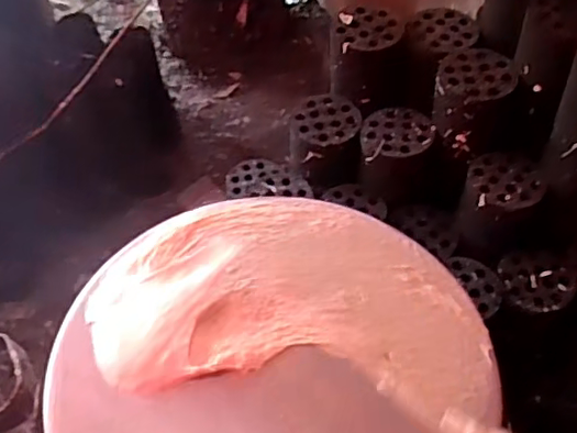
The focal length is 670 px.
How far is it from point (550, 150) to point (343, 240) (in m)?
0.345

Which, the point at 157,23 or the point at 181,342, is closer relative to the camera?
the point at 181,342

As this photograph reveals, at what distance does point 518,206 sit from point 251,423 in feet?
1.607

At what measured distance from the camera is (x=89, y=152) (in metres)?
1.574

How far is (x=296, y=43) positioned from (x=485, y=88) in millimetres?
1326

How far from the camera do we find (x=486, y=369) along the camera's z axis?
575 mm

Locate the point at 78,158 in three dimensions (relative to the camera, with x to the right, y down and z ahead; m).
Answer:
(-0.490, -0.135, 1.567)

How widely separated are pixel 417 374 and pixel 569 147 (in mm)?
396

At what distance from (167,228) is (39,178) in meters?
0.965

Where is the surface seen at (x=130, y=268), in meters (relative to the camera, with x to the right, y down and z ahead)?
(-0.148, 0.049, 0.630)

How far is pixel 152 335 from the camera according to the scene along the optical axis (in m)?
0.575

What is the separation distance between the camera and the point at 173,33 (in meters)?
1.971

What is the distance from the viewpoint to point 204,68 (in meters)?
1.982

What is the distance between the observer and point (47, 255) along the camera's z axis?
159.5 centimetres

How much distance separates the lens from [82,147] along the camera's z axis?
1.561 metres

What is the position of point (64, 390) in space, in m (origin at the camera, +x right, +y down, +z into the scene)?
(-0.186, 0.144, 0.557)

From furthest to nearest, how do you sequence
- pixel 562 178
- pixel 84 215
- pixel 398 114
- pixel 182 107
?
pixel 182 107, pixel 84 215, pixel 398 114, pixel 562 178

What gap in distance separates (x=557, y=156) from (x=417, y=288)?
0.323m

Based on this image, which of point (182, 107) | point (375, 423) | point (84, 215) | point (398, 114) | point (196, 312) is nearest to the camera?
point (375, 423)

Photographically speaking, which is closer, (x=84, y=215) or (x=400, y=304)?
(x=400, y=304)

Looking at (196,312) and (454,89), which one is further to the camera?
(454,89)

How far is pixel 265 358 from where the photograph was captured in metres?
0.565

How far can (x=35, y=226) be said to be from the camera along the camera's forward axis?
1.552 meters
